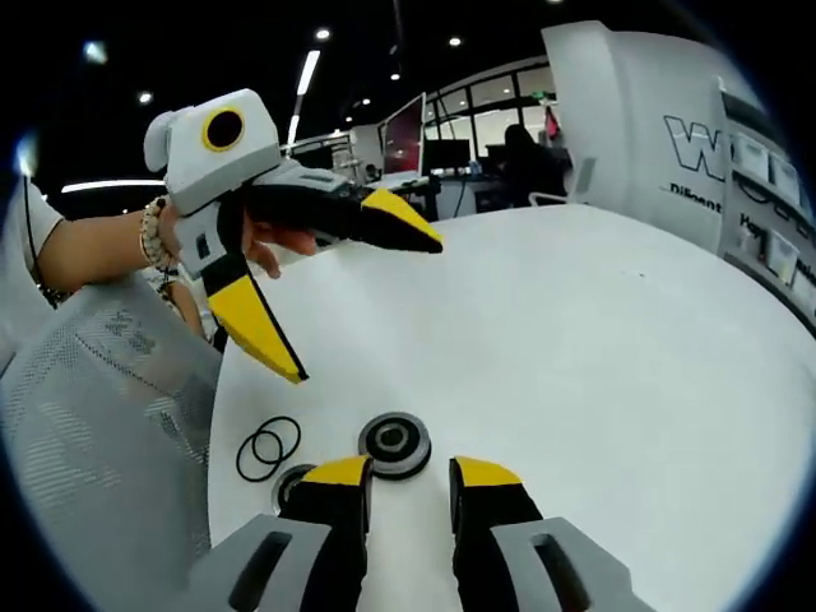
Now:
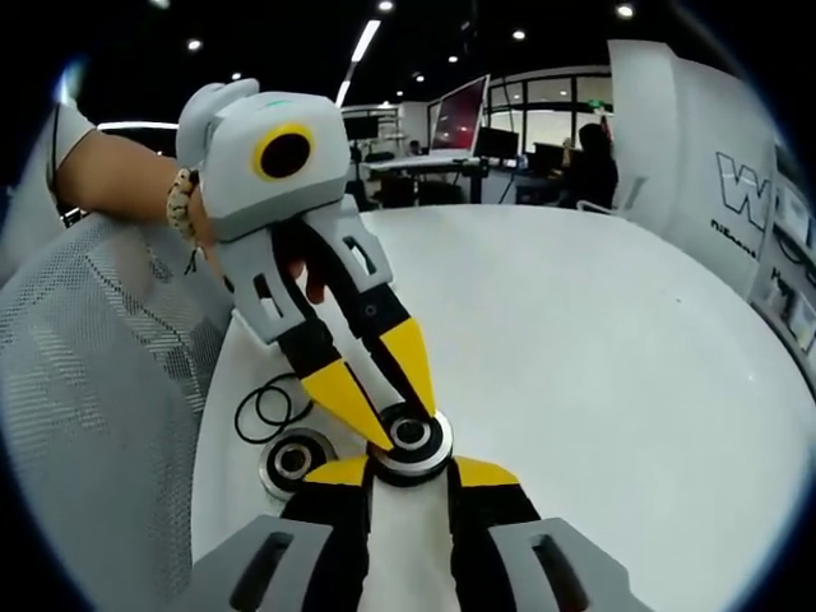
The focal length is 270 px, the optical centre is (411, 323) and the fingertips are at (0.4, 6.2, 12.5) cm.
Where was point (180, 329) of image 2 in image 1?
[171, 390]
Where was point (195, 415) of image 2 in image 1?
[201, 466]
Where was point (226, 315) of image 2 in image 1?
[212, 371]
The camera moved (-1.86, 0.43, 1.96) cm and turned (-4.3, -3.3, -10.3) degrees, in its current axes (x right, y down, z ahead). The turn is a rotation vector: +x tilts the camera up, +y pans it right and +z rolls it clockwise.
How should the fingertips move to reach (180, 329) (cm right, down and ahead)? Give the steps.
Match in image 1: (171, 390)
Lens distortion: too large to triangulate
Depth ≈ 18.2 cm
Right of the camera ≈ -21.4 cm
Down from the camera ≈ 0.5 cm
Offset = (right, down, depth) − fingertips = (-21.4, 0.5, 18.2) − (0.4, 6.2, 12.5) = (-21.8, -5.7, 5.7) cm
Between the fingers? no
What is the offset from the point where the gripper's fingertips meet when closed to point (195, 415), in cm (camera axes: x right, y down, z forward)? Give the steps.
Match in image 1: (201, 466)
Lens distortion: too large to triangulate
Depth ≈ 15.5 cm
Right of the camera ≈ -17.2 cm
Down from the camera ≈ 7.3 cm
Offset = (right, down, depth) − fingertips = (-17.2, 7.3, 15.5) − (0.4, 6.2, 12.5) = (-17.6, 1.1, 3.0) cm
Between the fingers? no
